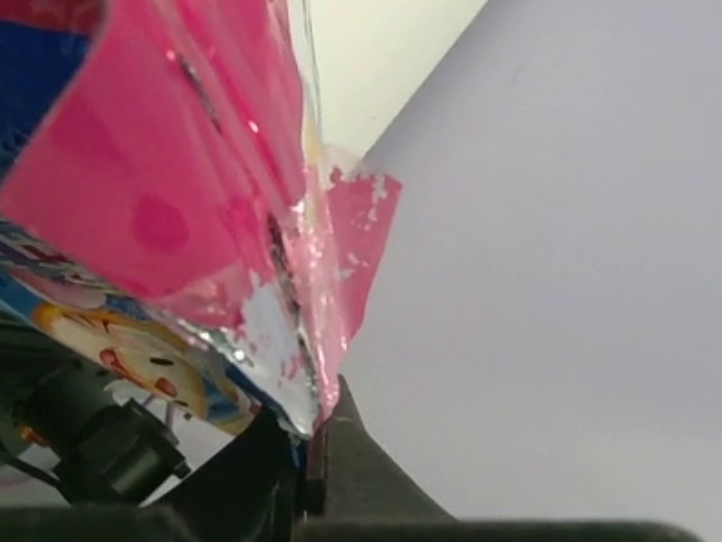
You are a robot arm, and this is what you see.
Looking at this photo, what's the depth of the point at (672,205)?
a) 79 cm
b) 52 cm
a
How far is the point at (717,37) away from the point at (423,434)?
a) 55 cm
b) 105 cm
a
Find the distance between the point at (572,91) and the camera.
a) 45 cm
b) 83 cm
b
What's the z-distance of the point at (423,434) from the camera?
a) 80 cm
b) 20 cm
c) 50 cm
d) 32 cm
a
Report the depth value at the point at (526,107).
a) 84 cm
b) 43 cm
a
